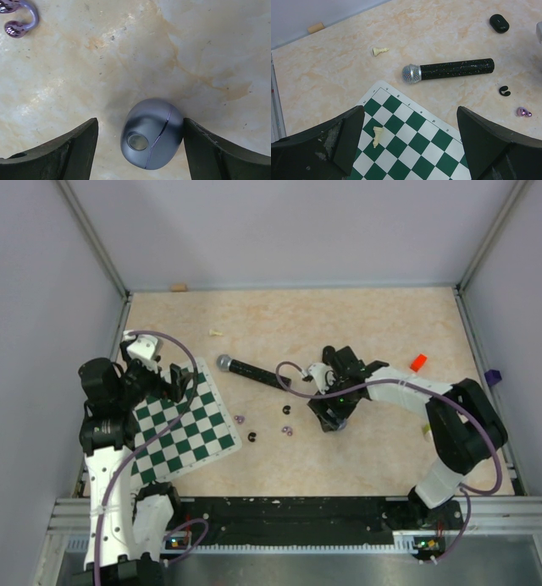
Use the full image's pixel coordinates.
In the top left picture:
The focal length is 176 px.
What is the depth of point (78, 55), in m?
0.14
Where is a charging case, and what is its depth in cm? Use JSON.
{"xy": [151, 138], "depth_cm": 12.8}
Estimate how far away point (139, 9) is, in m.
0.12
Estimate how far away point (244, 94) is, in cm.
13.3
